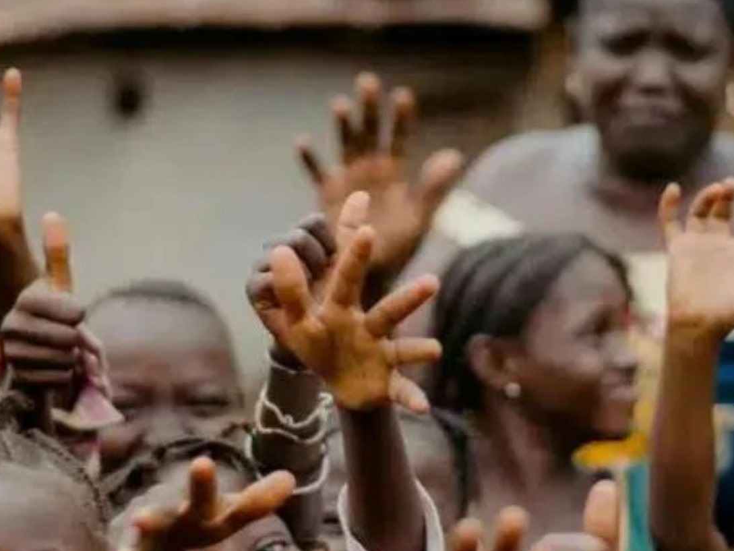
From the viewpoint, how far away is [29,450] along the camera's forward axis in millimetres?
2252

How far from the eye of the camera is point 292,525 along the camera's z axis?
2300 mm

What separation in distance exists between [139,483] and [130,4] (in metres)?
4.38

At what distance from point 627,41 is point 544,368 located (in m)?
0.80

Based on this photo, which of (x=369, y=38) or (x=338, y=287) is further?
(x=369, y=38)

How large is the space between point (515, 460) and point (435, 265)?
13.1 inches

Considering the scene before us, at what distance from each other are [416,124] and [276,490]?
1.56 metres

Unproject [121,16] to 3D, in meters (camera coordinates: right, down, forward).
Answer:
(-0.65, -0.68, 6.67)

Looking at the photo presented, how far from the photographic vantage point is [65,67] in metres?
6.46

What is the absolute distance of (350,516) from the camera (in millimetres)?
2158

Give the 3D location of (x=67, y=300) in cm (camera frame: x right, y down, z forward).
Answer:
(-27, 2, 227)

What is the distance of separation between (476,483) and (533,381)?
0.24 meters

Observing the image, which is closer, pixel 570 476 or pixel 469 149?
pixel 570 476

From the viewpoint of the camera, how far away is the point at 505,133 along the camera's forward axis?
5.56 m

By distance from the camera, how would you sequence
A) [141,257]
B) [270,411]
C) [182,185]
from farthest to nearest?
[182,185] → [141,257] → [270,411]

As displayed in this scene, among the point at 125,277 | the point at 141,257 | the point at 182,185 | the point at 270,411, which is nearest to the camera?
the point at 270,411

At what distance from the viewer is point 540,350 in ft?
9.00

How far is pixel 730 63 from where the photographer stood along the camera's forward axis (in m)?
3.44

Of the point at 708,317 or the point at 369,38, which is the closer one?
the point at 708,317

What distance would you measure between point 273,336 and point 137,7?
15.1ft

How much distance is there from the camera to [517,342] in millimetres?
2750

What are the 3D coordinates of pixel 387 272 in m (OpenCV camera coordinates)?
(0.02, 0.00, 2.55)

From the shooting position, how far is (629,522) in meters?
2.19
